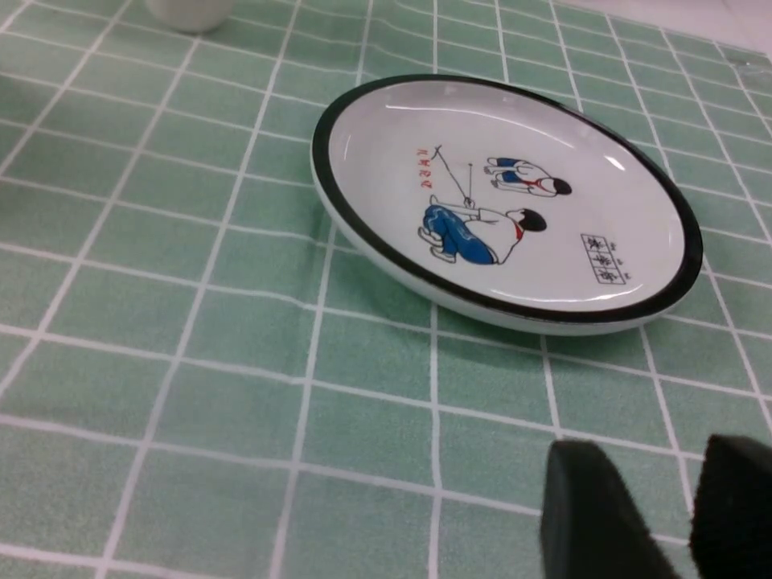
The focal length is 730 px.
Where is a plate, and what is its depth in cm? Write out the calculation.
Position in the image: (503, 203)
Endpoints: (314, 134), (696, 278)
Span in pixels = sqrt((696 - 314)^2 + (278 - 134)^2) = 408 px
Real span ≈ 18.7 cm
Distance = focal length * real span / span in pixels = 730 * 18.7 / 408 = 33.5 cm
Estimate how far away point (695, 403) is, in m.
0.307
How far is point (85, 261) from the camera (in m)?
0.286
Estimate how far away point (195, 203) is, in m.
0.325
